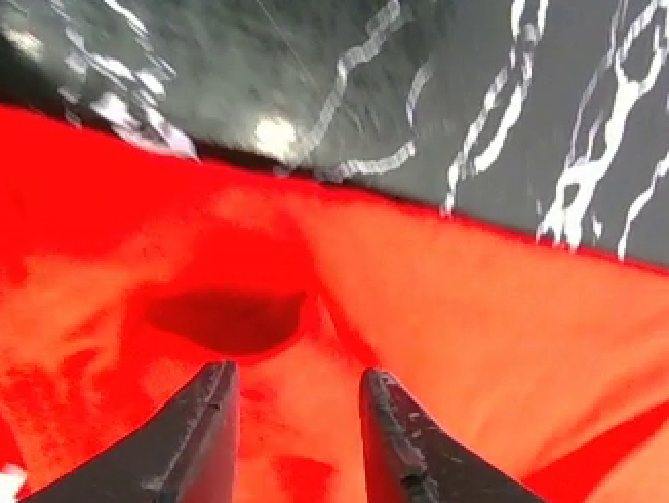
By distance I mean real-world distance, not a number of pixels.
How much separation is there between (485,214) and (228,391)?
15.1 centimetres

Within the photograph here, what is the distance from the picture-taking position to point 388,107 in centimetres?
21.8

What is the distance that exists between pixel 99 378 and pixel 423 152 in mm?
109

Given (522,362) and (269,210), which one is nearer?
(269,210)

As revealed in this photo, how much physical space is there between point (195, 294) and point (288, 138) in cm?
4.6

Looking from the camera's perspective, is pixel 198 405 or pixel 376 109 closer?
pixel 198 405

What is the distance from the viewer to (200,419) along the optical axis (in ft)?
0.356

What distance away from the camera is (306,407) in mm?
218

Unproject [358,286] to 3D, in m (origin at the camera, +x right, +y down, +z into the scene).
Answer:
(0.007, 0.010, 0.229)

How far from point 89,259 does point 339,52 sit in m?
0.080

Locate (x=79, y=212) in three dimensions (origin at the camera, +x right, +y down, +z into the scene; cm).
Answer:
(-5.6, -0.8, 17.4)

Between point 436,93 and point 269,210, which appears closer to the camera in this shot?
point 269,210

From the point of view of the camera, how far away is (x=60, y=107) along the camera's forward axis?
16.9 cm

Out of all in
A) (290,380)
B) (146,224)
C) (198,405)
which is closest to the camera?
(198,405)

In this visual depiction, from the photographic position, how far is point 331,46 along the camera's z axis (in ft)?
0.657

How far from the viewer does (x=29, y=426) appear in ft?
0.608

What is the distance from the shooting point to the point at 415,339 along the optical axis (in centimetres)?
25.5

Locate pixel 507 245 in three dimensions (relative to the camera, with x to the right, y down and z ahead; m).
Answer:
(0.056, -0.002, 0.262)

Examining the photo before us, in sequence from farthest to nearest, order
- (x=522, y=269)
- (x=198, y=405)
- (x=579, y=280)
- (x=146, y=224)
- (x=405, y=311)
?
1. (x=579, y=280)
2. (x=522, y=269)
3. (x=405, y=311)
4. (x=146, y=224)
5. (x=198, y=405)

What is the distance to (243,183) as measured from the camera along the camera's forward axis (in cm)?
19.2

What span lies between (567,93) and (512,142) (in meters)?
0.025

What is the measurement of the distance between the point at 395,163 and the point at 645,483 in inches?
10.28

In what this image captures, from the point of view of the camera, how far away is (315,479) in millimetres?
231
